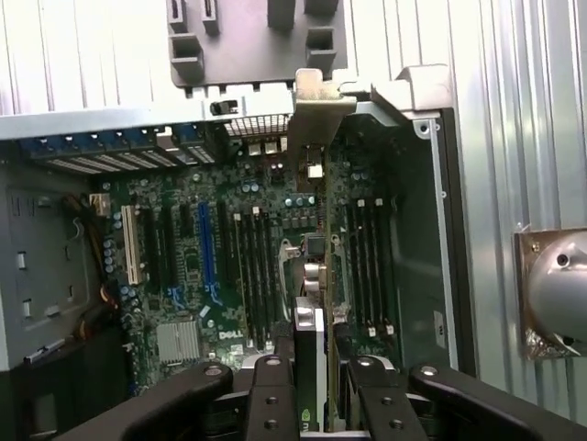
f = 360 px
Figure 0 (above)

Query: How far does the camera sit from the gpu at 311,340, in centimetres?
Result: The camera is 13.2 centimetres from the gpu at 311,340.
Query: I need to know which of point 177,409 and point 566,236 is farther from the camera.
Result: Point 566,236 lies farther out.
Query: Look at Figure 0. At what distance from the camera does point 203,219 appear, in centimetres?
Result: Roughly 40.1 centimetres from the viewpoint.
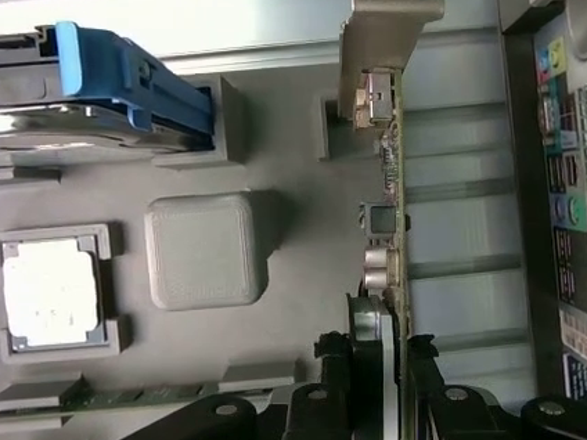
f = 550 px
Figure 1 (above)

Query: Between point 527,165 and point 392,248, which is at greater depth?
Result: Point 527,165 is farther.
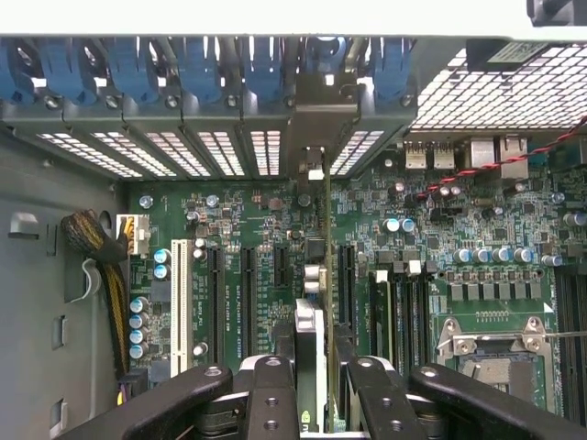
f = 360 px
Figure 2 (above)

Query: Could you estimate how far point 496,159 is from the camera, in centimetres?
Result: Close to 21.8 centimetres.
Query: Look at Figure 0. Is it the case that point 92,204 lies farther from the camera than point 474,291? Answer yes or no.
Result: no
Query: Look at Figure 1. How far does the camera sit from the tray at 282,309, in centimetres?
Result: That's 28.5 centimetres.
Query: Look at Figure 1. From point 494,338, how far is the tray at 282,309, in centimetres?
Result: It comes to 11.2 centimetres.
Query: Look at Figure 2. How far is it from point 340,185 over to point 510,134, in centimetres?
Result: Somewhere around 10.6 centimetres.
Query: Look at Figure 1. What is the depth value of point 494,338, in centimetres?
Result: Looks like 28.0 centimetres.
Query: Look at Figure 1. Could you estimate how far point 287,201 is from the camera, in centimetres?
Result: Estimated at 28.1 centimetres.
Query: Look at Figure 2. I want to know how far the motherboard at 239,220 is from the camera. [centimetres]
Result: 23.4 centimetres.
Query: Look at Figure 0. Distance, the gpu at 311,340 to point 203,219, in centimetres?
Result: My estimate is 29.3 centimetres.
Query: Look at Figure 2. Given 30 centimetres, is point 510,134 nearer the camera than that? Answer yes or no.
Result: yes
